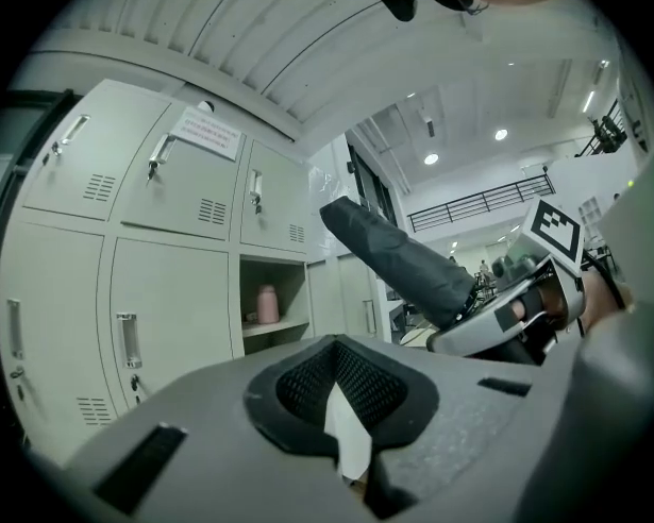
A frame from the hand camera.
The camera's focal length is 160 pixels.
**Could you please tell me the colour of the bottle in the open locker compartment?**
Pink

**How much distance separates the camera from the surface at (398, 174)?**
5166 millimetres

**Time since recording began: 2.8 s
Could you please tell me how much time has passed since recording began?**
2.8 seconds have passed since recording began.

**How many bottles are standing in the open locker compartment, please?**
There is one bottle in the open compartment.

**What's the distance to the surface at (321, 253) from the camera position?**
761 millimetres

**So how far away from us is the spot at (399, 257) in this picture?**
167 millimetres

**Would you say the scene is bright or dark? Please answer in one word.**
Bright

